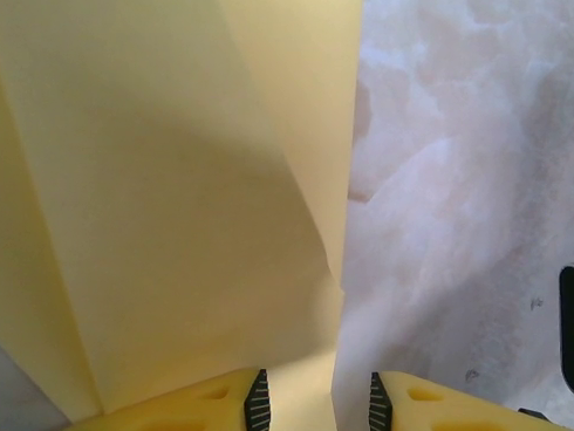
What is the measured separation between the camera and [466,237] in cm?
13.7

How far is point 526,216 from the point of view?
16.4 centimetres

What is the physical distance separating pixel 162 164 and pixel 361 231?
50 mm

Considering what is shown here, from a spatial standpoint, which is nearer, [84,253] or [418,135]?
[84,253]

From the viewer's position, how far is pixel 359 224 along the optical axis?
10.2 cm

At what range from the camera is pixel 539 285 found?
0.192 meters

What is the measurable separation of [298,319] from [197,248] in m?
0.031

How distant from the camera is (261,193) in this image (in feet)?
0.272

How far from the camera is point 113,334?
71 mm

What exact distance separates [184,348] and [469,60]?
3.74 inches

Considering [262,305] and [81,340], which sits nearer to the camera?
[81,340]

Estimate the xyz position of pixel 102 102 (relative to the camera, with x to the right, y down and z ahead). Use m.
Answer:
(-0.024, -0.015, 0.062)

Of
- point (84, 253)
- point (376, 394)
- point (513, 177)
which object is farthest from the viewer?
point (513, 177)

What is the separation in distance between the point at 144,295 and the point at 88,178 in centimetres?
2.0

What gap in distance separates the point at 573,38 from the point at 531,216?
63 millimetres

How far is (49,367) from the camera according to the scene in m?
0.066

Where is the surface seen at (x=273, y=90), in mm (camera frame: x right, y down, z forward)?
(-2, -21, 79)

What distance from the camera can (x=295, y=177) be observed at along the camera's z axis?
87 mm

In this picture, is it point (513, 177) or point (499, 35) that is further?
point (513, 177)

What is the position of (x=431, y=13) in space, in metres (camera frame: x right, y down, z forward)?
(0.032, -0.044, 0.100)

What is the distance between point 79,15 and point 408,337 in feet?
0.365

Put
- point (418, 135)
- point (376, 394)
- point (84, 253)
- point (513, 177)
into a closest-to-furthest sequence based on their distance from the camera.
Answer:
1. point (84, 253)
2. point (376, 394)
3. point (418, 135)
4. point (513, 177)

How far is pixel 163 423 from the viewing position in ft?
0.236
